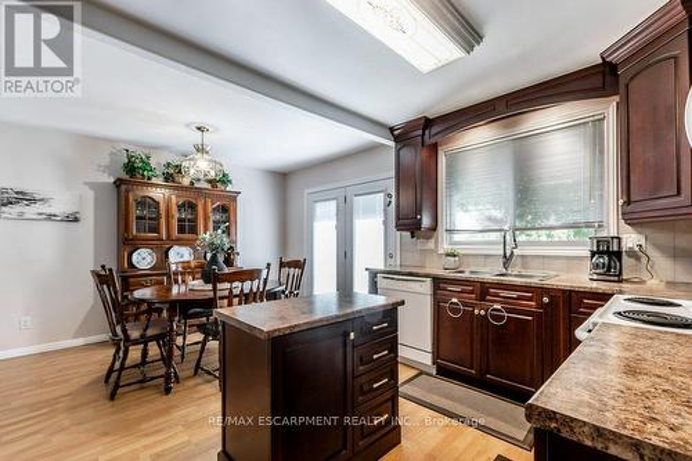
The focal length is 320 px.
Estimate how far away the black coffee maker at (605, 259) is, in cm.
227.5
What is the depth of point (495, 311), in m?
2.48
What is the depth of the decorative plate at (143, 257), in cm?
397.7
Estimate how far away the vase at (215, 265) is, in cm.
316.4
